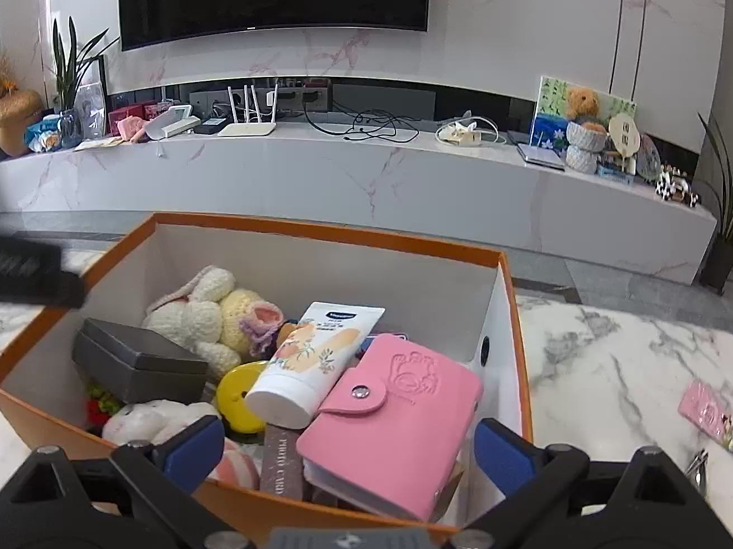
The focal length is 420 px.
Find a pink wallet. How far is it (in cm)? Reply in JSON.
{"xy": [380, 446], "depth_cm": 20.2}
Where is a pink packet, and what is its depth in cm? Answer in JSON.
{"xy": [699, 405], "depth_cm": 31.2}
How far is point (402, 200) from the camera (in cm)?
135.8
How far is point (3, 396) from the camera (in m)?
0.167
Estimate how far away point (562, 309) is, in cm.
43.6
